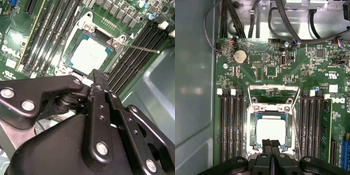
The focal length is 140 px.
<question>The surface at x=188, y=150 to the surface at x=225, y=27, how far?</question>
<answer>192 millimeters</answer>
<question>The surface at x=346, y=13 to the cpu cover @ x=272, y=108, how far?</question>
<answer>162 millimeters</answer>
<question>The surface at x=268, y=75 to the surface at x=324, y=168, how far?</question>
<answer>152 millimeters</answer>
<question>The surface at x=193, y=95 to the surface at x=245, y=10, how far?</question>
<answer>167 millimeters</answer>
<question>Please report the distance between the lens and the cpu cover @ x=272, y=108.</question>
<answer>219 millimeters</answer>
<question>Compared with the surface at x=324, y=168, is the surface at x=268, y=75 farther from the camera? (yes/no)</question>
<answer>yes</answer>
